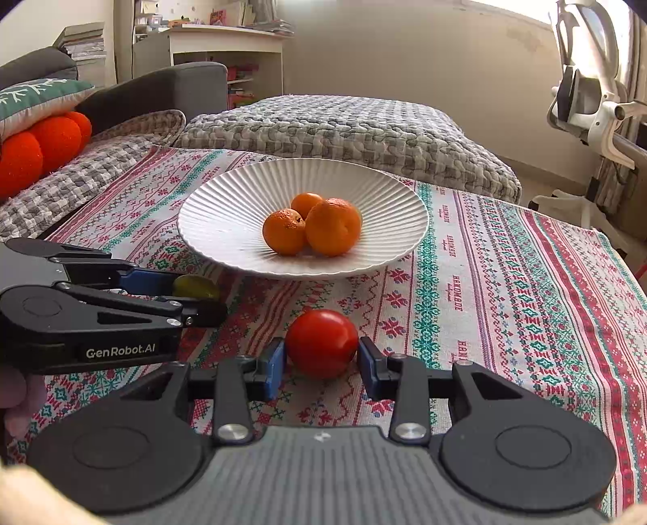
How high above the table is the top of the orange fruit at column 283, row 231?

About 3.8 centimetres

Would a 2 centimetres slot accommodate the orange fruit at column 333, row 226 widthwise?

No

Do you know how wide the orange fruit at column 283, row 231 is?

About 3.3 centimetres

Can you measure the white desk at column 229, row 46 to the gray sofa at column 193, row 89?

About 94.3 centimetres

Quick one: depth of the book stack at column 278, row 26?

About 125.5 centimetres

